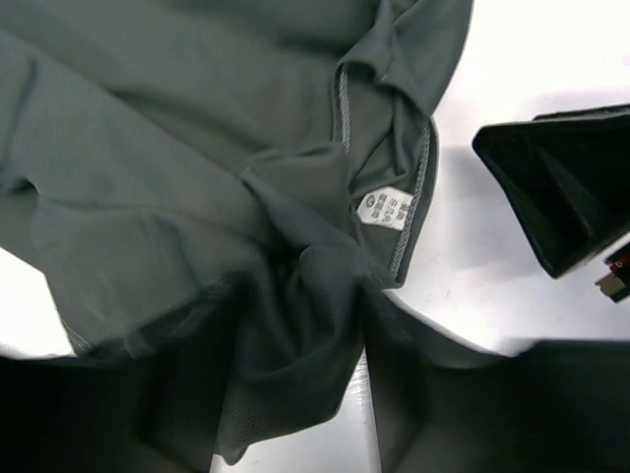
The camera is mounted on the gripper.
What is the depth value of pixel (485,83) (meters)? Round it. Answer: About 0.24 m.
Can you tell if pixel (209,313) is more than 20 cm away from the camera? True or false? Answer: False.
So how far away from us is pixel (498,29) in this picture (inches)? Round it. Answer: About 10 in.
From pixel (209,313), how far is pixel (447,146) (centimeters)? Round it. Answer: About 19 cm.
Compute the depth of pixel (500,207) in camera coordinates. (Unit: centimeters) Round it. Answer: About 24 cm.
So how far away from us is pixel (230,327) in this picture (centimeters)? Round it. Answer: About 12 cm.
